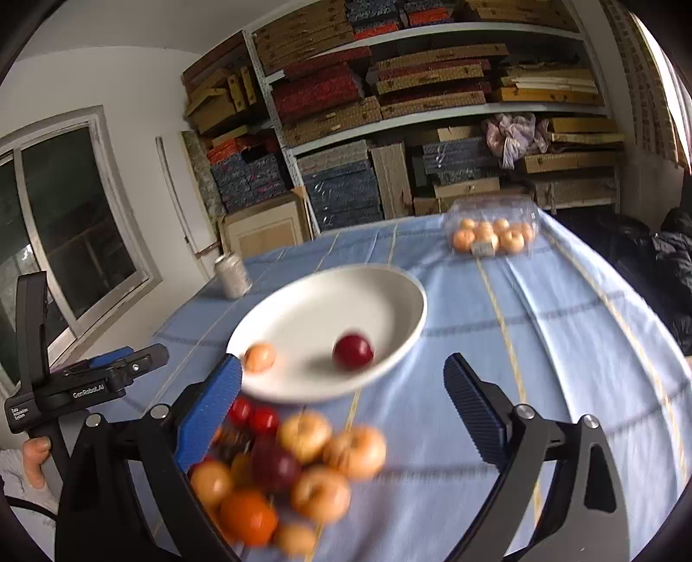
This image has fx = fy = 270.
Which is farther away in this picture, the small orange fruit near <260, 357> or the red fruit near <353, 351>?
The small orange fruit.

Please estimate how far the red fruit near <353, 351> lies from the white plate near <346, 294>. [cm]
16.5 centimeters.

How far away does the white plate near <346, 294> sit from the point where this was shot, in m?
0.408 meters.

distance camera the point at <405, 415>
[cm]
21.1 centimeters.

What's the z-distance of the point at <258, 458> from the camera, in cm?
15.0 centimeters.

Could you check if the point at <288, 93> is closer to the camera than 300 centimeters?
Yes.

